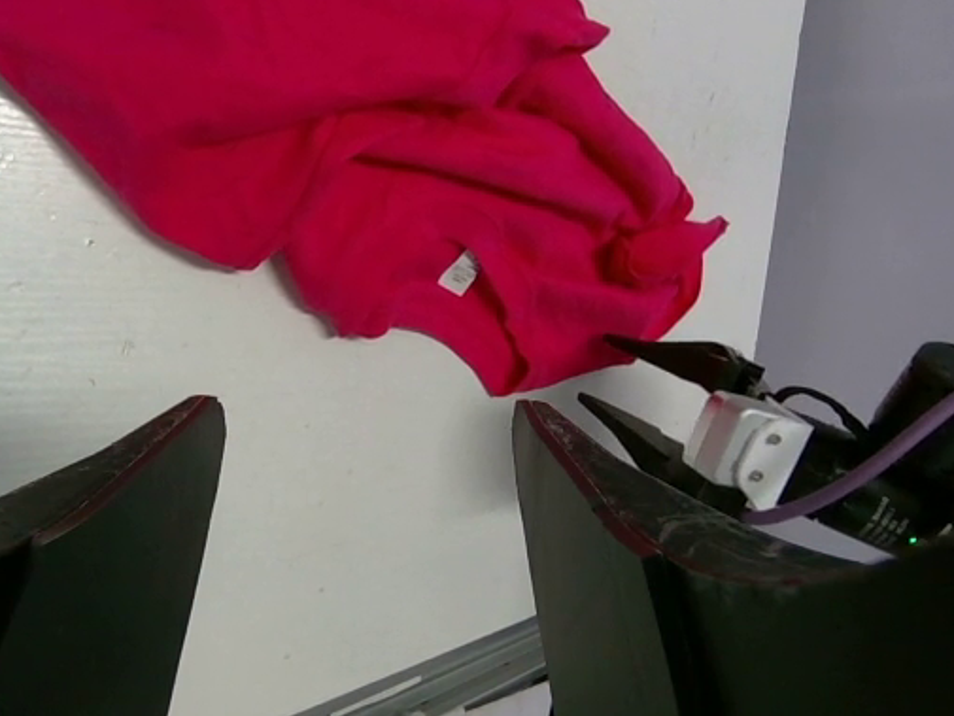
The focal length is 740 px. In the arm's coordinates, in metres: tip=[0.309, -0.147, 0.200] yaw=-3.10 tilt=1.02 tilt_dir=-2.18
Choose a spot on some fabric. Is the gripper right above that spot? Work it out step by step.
Fabric: at (323, 72)
Going straight down, the gripper lands at: (41, 329)
Offset right in the image ≈ 0.092 m
Offset up in the image ≈ 0.098 m
Image right, in the arm's axes = (cos(yaw), sin(yaw)) = (cos(-3.10), sin(-3.10)) = (-0.999, -0.042)
Image up, in the arm's axes = (-sin(yaw), cos(yaw)) = (0.042, -0.999)
Move = offset right * image right + offset up * image up = 0.092 * (-0.999, -0.042) + 0.098 * (0.042, -0.999) = (-0.088, -0.102) m
Target = tip + move = (0.309, -0.147) + (-0.088, -0.102) = (0.221, -0.249) m
Distance to move = sqrt((-0.088)^2 + (-0.102)^2) = 0.135 m
Lined up (within 0.02 m)? 0.135 >= 0.02, so no
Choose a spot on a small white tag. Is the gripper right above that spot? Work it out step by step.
Small white tag: at (458, 278)
Going straight down, the gripper lands at: (41, 329)
Offset right in the image ≈ 0.222 m
Offset up in the image ≈ 0.011 m
Image right, in the arm's axes = (cos(yaw), sin(yaw)) = (cos(-3.10), sin(-3.10)) = (-0.999, -0.042)
Image up, in the arm's axes = (-sin(yaw), cos(yaw)) = (0.042, -0.999)
Move = offset right * image right + offset up * image up = 0.222 * (-0.999, -0.042) + 0.011 * (0.042, -0.999) = (-0.221, -0.020) m
Target = tip + move = (0.309, -0.147) + (-0.221, -0.020) = (0.088, -0.167) m
Distance to move = sqrt((-0.221)^2 + (-0.020)^2) = 0.222 m
Lined up (within 0.02 m)? 0.222 >= 0.02, so no
